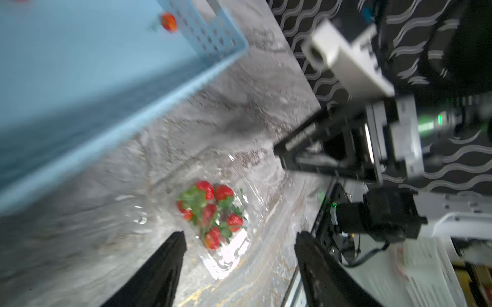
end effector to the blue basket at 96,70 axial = 14.5 cm
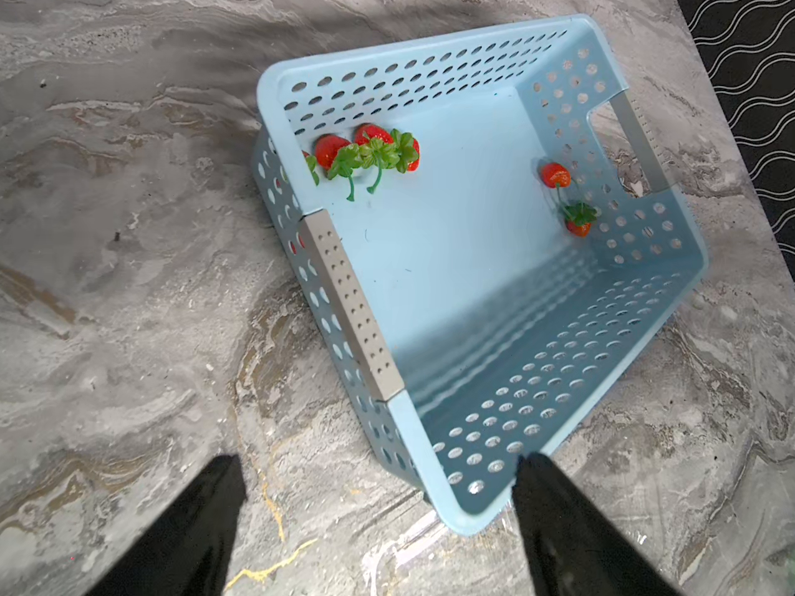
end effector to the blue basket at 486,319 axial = 19.5 cm
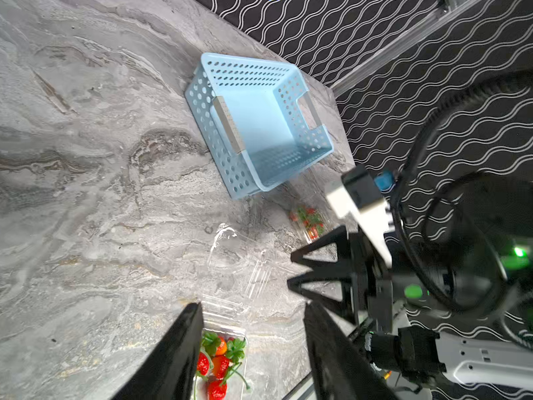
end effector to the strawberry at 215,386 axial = 7.6 cm
